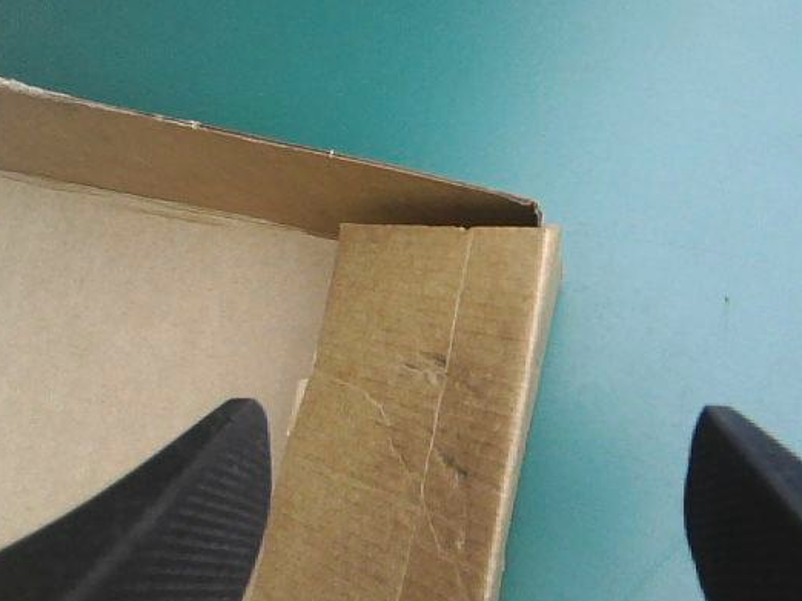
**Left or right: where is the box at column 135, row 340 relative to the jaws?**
left

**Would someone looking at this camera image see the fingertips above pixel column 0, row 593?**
yes

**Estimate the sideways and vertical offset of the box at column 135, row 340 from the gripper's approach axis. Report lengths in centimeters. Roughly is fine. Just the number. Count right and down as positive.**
(-15, 8)

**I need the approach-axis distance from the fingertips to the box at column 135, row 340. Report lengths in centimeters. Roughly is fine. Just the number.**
20

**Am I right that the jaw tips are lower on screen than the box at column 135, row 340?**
yes

